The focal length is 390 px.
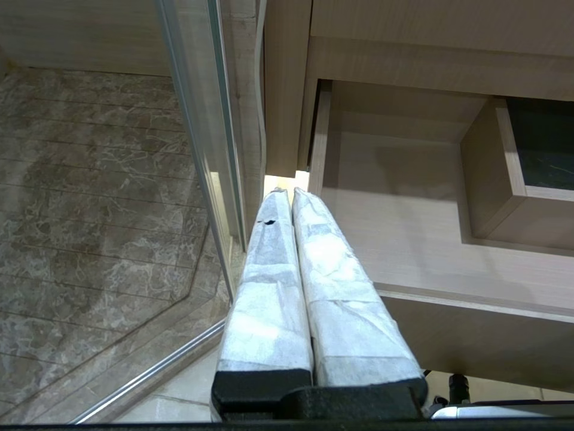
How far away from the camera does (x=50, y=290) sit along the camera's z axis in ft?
2.45

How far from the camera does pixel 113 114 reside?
1.03 m

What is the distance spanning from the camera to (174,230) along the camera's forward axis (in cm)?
85.3

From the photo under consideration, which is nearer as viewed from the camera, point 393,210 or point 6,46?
point 393,210

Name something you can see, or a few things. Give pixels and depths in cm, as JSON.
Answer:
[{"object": "drawer", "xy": [399, 209], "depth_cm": 62.8}]

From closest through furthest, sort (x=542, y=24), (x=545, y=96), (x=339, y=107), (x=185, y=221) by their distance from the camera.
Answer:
(x=542, y=24), (x=545, y=96), (x=339, y=107), (x=185, y=221)

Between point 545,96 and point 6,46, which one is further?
point 6,46

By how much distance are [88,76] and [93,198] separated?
447 mm

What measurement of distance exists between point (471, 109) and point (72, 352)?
0.80 m

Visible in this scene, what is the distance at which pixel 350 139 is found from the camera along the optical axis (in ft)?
2.27

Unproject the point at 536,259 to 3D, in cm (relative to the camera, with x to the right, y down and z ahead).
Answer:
(36.4, 6.5, 59.9)

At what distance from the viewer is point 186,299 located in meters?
0.77

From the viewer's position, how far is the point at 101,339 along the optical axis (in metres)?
0.70

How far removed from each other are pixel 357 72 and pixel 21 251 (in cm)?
75.6

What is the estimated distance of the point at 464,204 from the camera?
0.64m

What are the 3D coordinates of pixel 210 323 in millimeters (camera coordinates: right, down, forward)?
(-147, 207, 737)

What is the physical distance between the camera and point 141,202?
88.6 centimetres

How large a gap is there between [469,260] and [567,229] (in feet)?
0.43
